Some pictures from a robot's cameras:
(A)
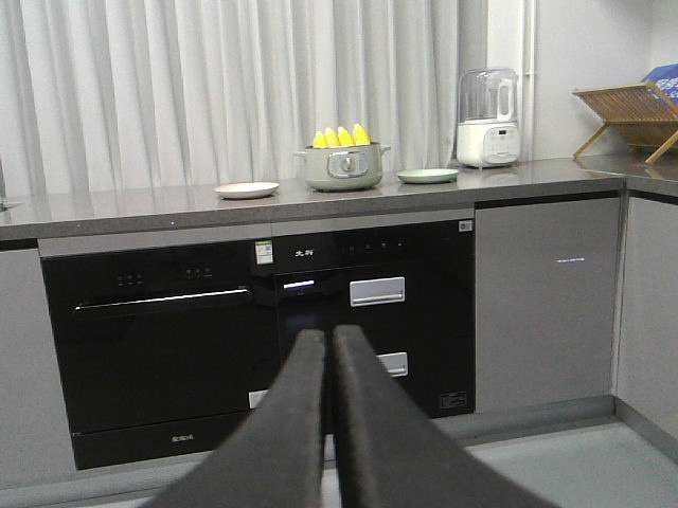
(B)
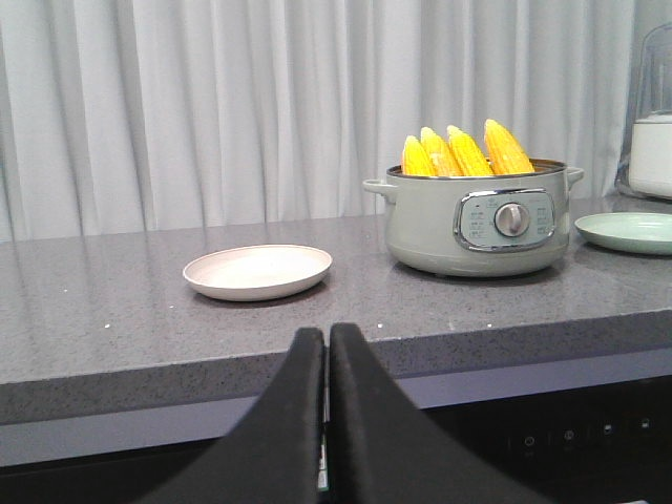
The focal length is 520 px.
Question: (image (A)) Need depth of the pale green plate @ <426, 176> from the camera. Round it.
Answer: 1.6m.

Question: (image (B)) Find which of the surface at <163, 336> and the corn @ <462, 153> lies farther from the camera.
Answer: The corn @ <462, 153>.

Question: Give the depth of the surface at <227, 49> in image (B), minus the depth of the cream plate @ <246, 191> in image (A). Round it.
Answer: -0.5m.

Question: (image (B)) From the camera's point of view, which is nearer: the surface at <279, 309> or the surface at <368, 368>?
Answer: The surface at <368, 368>.

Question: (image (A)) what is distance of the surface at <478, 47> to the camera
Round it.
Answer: 2.1m.

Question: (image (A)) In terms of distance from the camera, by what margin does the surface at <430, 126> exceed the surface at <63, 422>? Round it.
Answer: 0.6m.

